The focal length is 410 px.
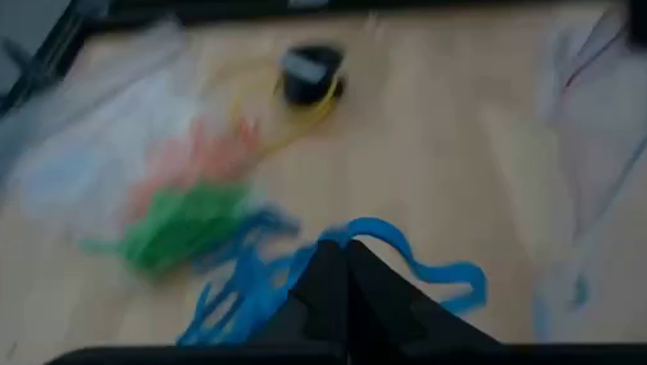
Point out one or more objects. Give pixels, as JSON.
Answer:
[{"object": "blue rubber bands", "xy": [411, 266]}]

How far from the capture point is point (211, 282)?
31.3 cm

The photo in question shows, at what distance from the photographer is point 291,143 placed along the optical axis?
1.307 ft

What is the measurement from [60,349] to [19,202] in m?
0.16

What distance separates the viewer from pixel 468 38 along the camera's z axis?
0.48m

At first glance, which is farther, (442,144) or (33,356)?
(442,144)

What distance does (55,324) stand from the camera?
0.30 metres

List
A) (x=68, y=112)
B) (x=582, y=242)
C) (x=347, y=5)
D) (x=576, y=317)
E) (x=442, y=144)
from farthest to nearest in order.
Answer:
(x=347, y=5) → (x=68, y=112) → (x=442, y=144) → (x=582, y=242) → (x=576, y=317)

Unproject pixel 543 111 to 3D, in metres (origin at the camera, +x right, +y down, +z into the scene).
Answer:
(0.212, -0.069, 0.403)

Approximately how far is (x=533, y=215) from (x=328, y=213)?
16.5cm

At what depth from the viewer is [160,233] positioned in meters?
0.29

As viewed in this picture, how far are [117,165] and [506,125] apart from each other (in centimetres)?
37.5

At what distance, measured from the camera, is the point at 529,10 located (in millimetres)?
507

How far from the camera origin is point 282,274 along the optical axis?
301 mm

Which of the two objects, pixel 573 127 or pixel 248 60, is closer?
pixel 573 127

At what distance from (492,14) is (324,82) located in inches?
9.94

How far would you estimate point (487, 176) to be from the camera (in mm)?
360

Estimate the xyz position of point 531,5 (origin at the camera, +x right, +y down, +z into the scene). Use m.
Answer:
(0.256, -0.217, 0.512)
